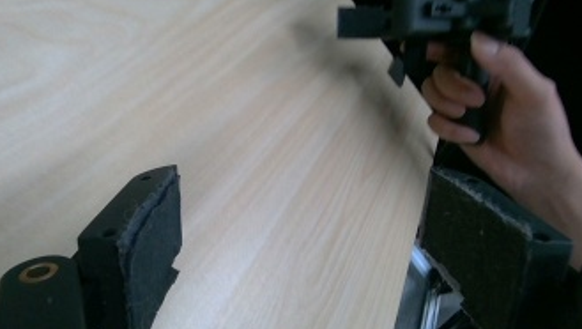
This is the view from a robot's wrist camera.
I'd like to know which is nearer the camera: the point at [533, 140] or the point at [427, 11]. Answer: point at [427, 11]
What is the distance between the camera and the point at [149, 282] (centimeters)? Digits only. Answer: 7.8
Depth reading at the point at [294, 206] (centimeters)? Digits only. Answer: 22.1
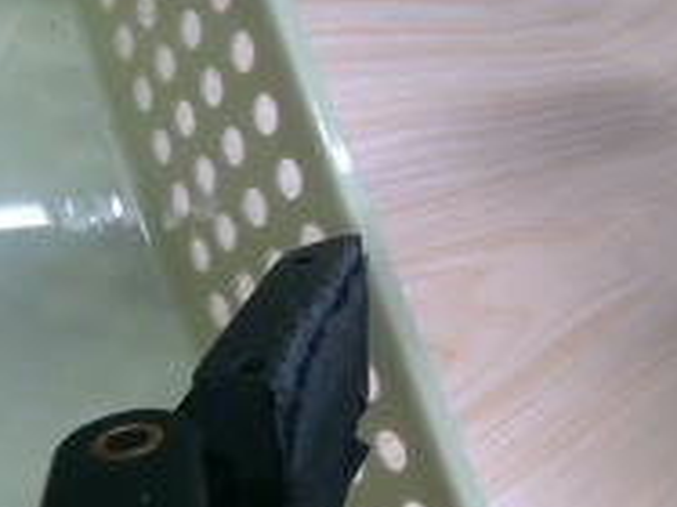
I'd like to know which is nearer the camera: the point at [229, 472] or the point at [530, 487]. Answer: point at [229, 472]
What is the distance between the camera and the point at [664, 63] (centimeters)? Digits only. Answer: 39.0
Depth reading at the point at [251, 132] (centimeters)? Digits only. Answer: 18.1
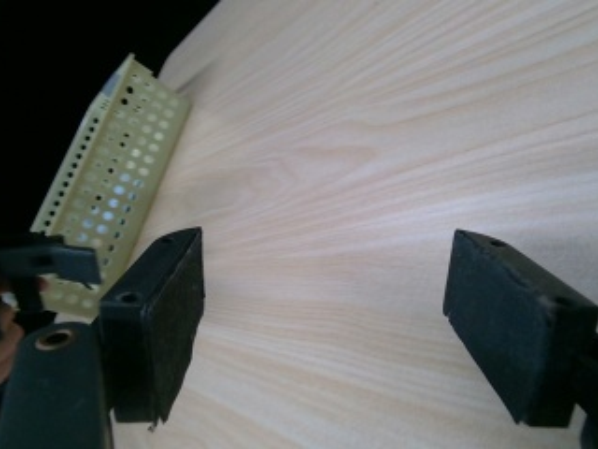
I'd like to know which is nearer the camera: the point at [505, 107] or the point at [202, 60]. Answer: point at [505, 107]
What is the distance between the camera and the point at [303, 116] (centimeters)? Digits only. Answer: 26.2
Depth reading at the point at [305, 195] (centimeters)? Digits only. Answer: 22.4
